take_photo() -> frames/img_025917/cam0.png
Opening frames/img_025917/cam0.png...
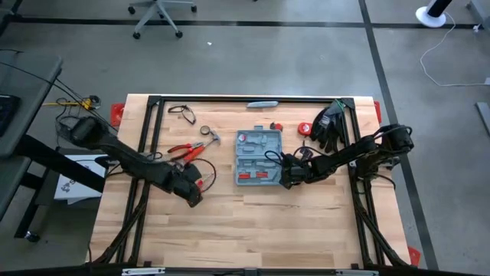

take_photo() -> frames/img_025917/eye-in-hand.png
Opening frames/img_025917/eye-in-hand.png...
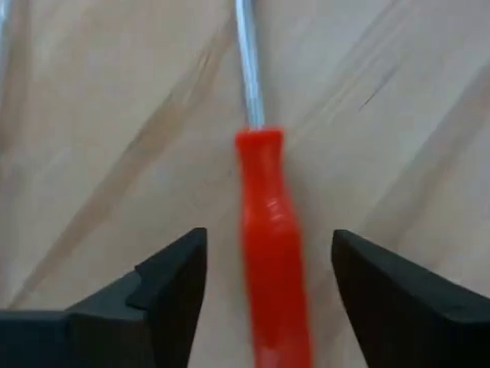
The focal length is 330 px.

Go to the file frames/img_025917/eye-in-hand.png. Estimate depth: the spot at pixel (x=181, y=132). 11.6 cm
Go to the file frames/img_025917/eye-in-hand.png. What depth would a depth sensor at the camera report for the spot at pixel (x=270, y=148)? 11.3 cm
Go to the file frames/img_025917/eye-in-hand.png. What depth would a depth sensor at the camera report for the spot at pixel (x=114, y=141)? 11.5 cm
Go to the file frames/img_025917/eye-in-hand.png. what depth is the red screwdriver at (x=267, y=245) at 11.1 cm
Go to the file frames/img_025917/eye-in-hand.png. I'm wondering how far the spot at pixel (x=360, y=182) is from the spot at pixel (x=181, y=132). 6.6 cm
